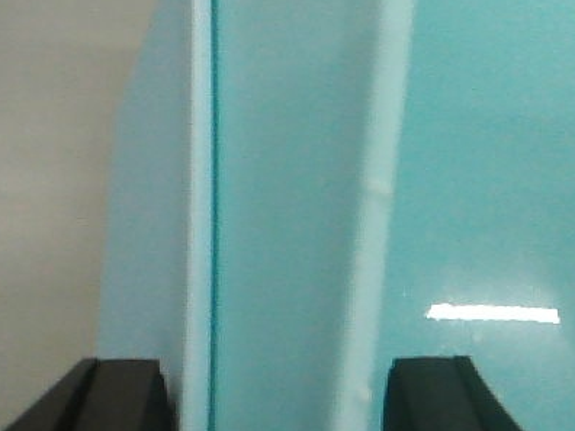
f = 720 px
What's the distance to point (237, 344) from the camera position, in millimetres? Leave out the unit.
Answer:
105
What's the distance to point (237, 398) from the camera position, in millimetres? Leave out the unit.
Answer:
100
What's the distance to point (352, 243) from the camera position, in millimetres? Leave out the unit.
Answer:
81
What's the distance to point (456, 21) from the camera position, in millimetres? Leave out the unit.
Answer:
225
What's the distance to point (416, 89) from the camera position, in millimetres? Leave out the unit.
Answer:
220
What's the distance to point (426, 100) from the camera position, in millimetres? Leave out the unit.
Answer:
222
